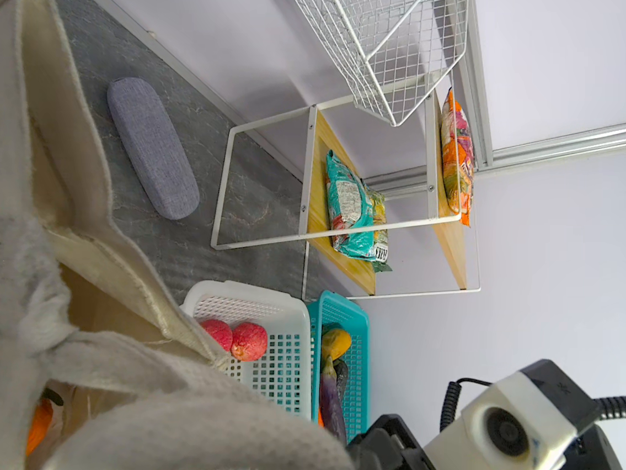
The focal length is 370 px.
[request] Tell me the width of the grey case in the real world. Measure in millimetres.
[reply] 63mm
